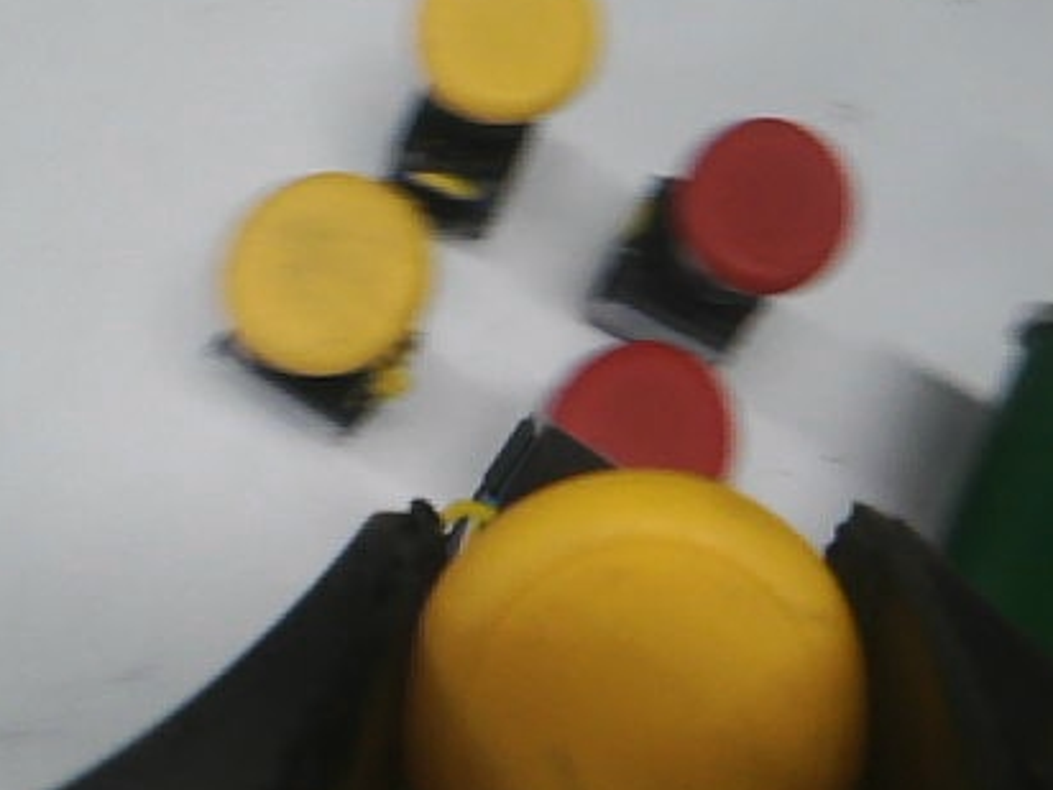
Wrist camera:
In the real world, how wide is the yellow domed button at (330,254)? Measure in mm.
36mm

